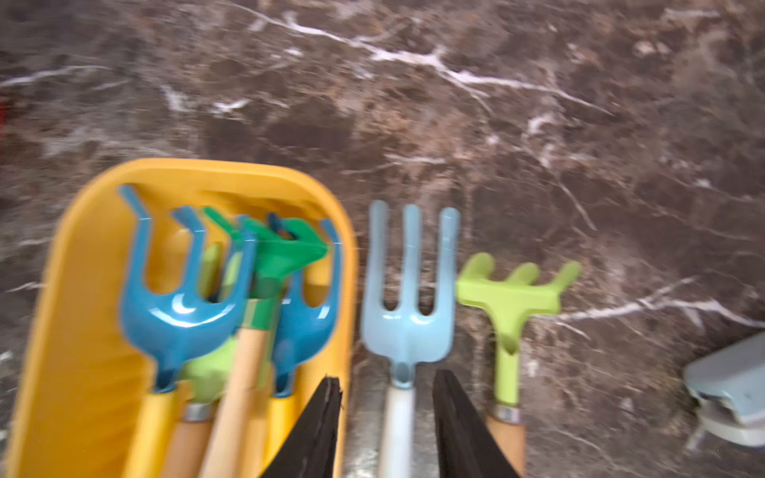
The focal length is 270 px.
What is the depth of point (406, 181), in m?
0.212
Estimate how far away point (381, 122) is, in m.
0.219
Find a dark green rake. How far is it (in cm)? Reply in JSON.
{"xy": [286, 253], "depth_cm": 18.5}
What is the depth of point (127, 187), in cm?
15.7
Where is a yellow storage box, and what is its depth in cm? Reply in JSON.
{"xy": [83, 257], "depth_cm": 15.4}
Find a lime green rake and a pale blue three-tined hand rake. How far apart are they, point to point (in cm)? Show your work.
Lime green rake: pixel (511, 293), depth ~ 19.0 cm
Pale blue three-tined hand rake: pixel (407, 327), depth ~ 19.0 cm
Difference across the image ~ 7.7 cm
Depth difference = 19.0 - 19.0 = 0.0 cm
Straight-line distance = sqrt(difference across the image**2 + depth difference**2) = sqrt(7.7**2 + 0.0**2) = 7.7 cm
